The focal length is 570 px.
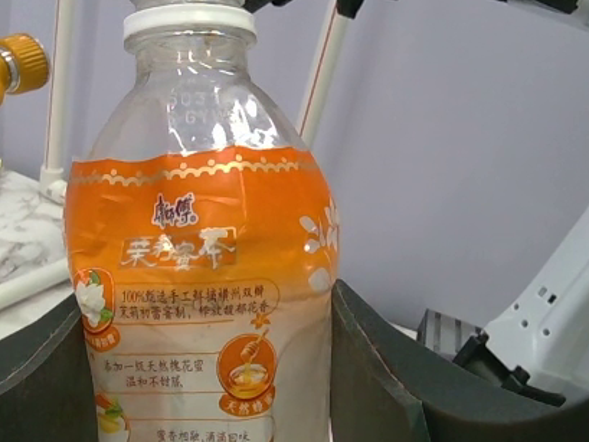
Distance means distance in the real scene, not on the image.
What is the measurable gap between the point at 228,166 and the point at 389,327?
0.142ft

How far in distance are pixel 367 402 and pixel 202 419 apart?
3.5cm

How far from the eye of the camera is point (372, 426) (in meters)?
0.090

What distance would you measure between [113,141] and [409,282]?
0.760 metres

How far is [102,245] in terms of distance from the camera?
106 mm

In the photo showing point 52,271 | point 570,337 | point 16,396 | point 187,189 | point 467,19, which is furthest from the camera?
point 467,19

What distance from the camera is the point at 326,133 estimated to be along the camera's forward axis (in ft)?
2.576

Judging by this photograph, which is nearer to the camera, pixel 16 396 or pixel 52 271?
pixel 16 396

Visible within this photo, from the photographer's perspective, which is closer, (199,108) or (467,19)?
(199,108)

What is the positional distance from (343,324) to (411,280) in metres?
0.738

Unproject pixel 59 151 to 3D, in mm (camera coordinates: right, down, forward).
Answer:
(-354, -104, 822)

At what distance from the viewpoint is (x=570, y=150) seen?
71.7cm

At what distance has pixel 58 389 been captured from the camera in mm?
97

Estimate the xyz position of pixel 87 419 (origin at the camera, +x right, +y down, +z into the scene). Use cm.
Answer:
(-4.4, 4.2, 11.5)

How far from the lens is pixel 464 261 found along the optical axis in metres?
0.803

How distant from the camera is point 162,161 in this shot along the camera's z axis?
0.104 m

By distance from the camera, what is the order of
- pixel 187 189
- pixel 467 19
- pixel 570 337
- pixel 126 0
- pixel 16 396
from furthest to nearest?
pixel 126 0 > pixel 467 19 > pixel 570 337 > pixel 187 189 > pixel 16 396

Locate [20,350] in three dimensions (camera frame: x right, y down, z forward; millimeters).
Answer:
(-47, 22, 92)

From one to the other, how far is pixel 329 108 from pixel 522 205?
0.280 metres

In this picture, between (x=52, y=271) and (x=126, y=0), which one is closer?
(x=52, y=271)

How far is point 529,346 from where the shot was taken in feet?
1.536

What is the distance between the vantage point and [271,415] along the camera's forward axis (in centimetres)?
11.2

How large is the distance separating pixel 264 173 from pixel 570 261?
41.9cm
